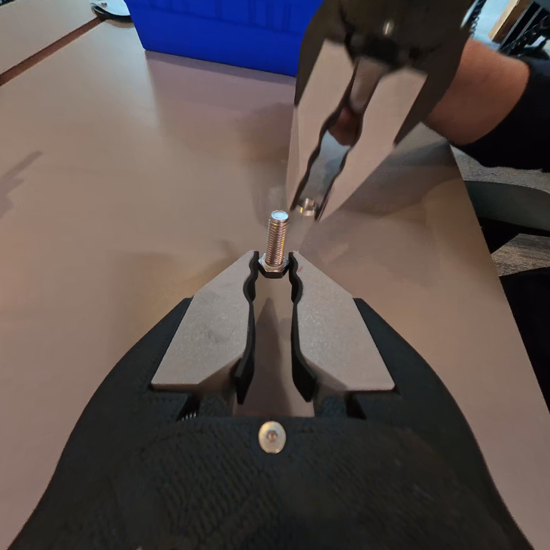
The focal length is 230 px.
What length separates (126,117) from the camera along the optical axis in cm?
28.2

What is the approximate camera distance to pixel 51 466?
0.410 feet

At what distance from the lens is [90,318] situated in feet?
0.54

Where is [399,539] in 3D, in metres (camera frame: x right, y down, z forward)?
(0.020, 0.043, 0.038)

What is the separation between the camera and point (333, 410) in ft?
0.19

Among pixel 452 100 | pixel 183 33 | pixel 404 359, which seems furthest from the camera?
pixel 183 33

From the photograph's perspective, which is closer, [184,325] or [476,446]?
[476,446]

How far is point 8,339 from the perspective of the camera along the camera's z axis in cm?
15.3

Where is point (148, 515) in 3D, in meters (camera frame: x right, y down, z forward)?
(-0.022, 0.041, 0.040)

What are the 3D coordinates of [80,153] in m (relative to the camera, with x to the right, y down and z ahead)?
(-0.205, -0.128, 0.245)

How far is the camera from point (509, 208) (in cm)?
35.6

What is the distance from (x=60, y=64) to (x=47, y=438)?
469 mm

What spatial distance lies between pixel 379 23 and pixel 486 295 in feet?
0.70

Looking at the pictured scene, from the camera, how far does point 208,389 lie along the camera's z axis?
6.4 centimetres

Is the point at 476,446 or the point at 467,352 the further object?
the point at 467,352

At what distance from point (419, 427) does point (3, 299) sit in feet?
0.83

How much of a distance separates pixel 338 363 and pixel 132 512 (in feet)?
0.18

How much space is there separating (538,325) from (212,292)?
340mm

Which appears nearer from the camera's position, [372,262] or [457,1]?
[457,1]

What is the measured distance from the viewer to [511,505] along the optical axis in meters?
0.13

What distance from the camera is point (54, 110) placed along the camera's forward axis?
27.6 centimetres

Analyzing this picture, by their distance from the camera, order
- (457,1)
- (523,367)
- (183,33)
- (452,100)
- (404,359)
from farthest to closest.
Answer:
(183,33), (452,100), (523,367), (457,1), (404,359)

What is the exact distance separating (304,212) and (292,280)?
0.217 feet
